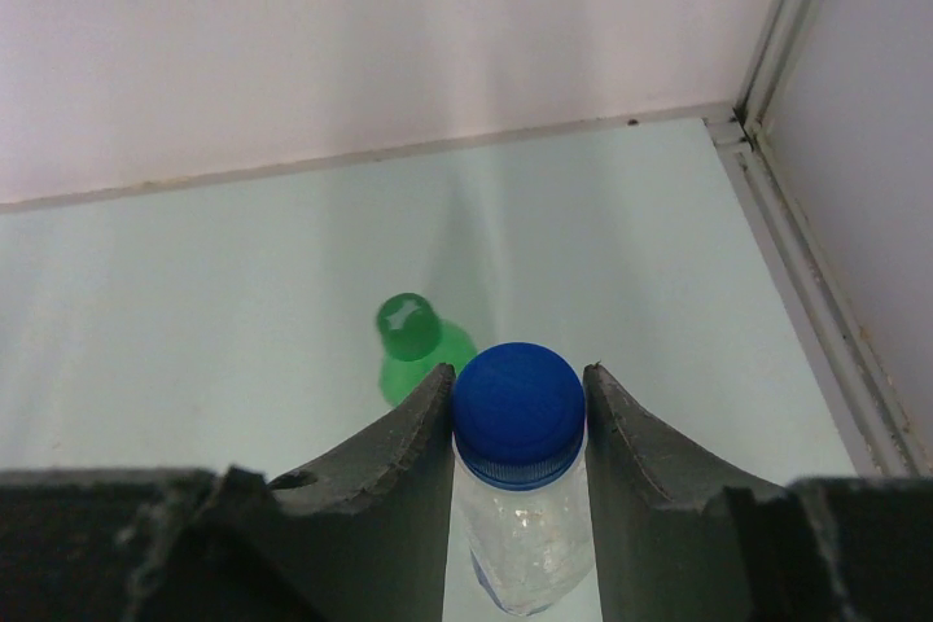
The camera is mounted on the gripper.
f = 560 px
1. What's the range from the camera to the blue cap at (516, 401)?
1) 47 millimetres
2) 120 millimetres
3) 75 millimetres
4) 190 millimetres
2)
2. the blue cap at (516, 401) broader than 10 millimetres
1) No
2) Yes
2)
3. What's the length of the vector from the green bottle at (424, 342) to the blue cap at (516, 401)?
1) 875 millimetres
2) 168 millimetres
3) 291 millimetres
4) 505 millimetres
2)
